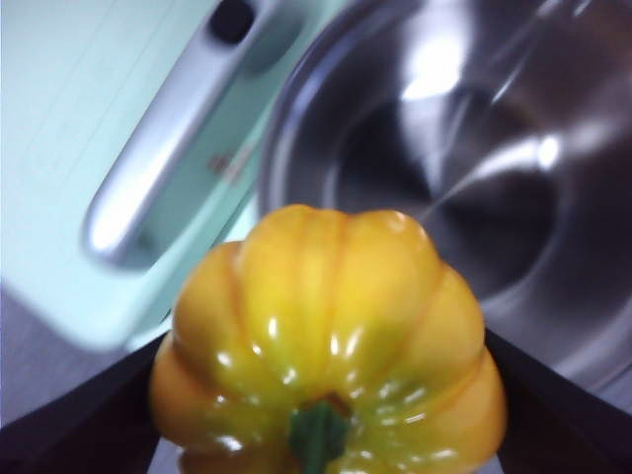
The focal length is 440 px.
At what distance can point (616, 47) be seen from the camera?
0.520 feet

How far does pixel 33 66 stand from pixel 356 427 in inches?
9.50

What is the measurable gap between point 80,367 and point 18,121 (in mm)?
187

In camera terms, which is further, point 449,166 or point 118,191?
point 449,166

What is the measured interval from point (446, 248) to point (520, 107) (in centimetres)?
7.1

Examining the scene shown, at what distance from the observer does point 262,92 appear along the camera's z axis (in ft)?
0.684

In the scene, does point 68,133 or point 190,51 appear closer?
point 190,51

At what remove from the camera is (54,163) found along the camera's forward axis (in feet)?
0.742

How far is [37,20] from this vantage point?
0.738 ft

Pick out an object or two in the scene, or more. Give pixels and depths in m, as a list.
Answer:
- pumpkin [326, 337]: 0.086 m

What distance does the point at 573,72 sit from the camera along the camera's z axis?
0.562ft

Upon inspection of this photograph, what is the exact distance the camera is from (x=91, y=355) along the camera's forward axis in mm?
327

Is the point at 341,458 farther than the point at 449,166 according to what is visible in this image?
No

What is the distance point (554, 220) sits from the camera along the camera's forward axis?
19.9cm

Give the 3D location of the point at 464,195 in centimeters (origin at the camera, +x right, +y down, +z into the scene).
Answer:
(6.7, -1.9, 21.2)

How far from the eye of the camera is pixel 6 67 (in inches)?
9.00

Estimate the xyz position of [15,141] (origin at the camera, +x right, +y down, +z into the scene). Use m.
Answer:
(-0.158, -0.048, 0.229)

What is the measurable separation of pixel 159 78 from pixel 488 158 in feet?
0.518
